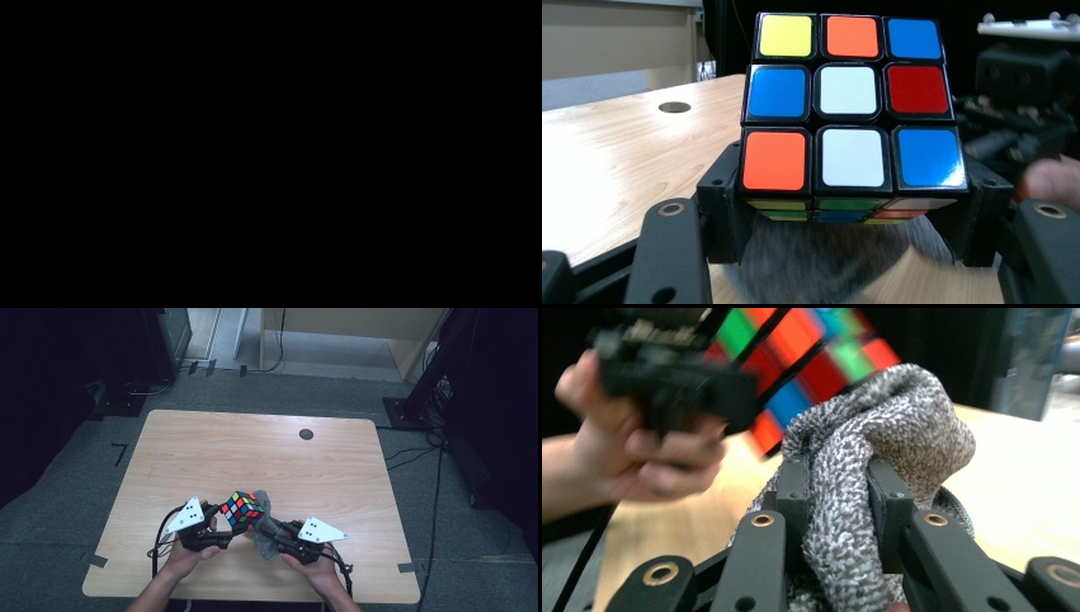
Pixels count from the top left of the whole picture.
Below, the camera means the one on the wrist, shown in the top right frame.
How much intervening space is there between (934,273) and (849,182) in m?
0.231

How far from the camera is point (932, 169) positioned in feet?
0.224

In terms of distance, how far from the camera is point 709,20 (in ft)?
4.876

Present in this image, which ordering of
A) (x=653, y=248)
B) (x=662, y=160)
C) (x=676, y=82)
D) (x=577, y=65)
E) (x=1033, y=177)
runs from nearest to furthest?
1. (x=653, y=248)
2. (x=1033, y=177)
3. (x=662, y=160)
4. (x=577, y=65)
5. (x=676, y=82)

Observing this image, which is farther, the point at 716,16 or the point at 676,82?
the point at 676,82

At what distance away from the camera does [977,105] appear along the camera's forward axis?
19.7 cm

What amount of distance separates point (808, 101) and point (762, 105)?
0.013 meters

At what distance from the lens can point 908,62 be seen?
0.078 meters

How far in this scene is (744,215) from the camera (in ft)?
0.271

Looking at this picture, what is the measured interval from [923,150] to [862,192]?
1.9 centimetres

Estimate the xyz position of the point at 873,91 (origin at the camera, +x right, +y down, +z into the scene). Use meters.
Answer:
(0.017, -0.017, 0.076)

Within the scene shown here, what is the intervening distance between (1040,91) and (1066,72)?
18 millimetres

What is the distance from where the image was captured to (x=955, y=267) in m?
0.258

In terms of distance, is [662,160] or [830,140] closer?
[830,140]

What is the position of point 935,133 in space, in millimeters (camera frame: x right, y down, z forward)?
(33, -5, 72)

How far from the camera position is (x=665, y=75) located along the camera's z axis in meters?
1.659

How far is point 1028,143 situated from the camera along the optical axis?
6.01 inches
